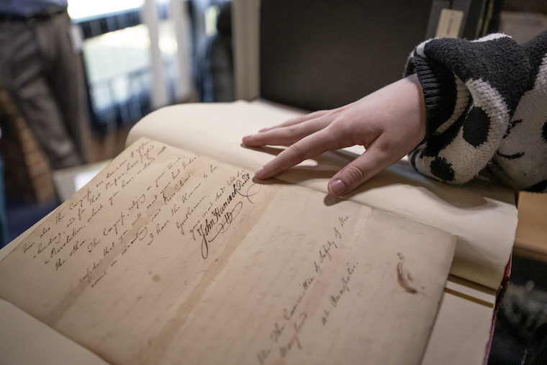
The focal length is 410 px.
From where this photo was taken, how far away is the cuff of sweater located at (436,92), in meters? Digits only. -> 0.414
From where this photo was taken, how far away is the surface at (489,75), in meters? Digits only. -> 0.376
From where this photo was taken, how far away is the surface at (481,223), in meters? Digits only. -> 0.376
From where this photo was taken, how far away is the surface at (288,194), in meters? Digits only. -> 0.415
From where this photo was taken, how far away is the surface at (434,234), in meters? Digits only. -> 0.369
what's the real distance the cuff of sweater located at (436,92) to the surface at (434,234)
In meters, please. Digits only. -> 0.147
